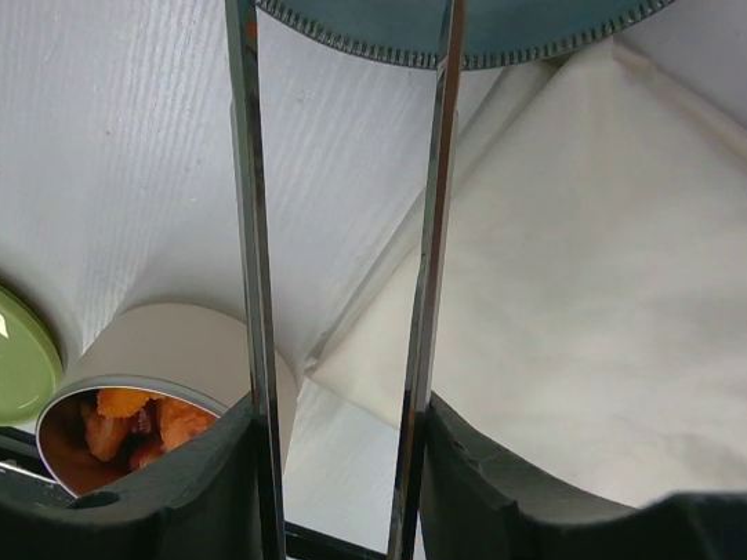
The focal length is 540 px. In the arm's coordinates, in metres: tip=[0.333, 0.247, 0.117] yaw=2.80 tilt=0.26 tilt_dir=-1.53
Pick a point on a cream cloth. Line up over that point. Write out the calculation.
Cream cloth: at (613, 341)
Going straight down, the gripper lands at: (366, 224)
Error right in the picture ≈ 0.113 m
Error up in the picture ≈ -0.043 m
Picture right, in the arm's axes = (cos(yaw), sin(yaw)) = (cos(2.80), sin(2.80)) = (-0.942, 0.335)
Picture up, in the arm's axes = (-sin(yaw), cos(yaw)) = (-0.335, -0.942)
Move = error right * picture right + error up * picture up = 0.113 * (-0.942, 0.335) + (-0.043) * (-0.335, -0.942) = (-0.092, 0.078) m
New position = tip + move = (0.333, 0.247) + (-0.092, 0.078) = (0.241, 0.325) m
Length of the move = sqrt((-0.092)^2 + 0.078^2) = 0.121 m
Lined up before the move (within 0.02 m)? 0.121 >= 0.02, so no
